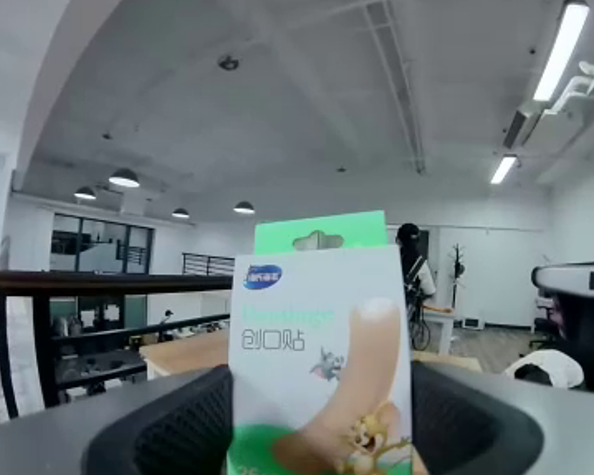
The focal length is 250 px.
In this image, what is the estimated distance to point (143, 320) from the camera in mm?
7509

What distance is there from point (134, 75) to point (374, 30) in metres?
3.239

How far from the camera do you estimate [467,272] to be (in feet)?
15.524

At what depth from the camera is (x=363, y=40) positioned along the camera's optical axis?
2.348 m

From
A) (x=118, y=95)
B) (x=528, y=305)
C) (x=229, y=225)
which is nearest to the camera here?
(x=118, y=95)

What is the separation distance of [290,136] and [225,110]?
1344 millimetres

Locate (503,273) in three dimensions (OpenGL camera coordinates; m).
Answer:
(4.401, -0.753, -4.324)

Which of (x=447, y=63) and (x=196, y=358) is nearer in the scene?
(x=196, y=358)

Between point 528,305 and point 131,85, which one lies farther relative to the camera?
point 528,305

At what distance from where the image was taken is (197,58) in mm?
2761

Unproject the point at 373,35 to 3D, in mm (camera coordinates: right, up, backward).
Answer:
(729, 2028, -2048)

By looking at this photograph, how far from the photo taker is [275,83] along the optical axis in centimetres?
325.2

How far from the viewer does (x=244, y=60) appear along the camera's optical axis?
2813mm

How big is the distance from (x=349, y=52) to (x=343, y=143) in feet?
7.244

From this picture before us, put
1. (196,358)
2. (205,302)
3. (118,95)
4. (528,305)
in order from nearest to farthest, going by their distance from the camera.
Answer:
(196,358), (118,95), (528,305), (205,302)

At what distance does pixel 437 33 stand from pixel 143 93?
161.60 inches

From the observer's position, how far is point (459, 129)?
353.4cm

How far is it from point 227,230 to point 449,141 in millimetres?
5874

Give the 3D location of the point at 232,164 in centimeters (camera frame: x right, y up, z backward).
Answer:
(-162.2, 182.9, -608.8)

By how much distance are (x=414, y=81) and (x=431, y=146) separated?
197.8cm

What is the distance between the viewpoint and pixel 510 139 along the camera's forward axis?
2.419m

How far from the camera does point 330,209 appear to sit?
628.1 centimetres

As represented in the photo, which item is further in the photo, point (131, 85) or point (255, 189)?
point (255, 189)
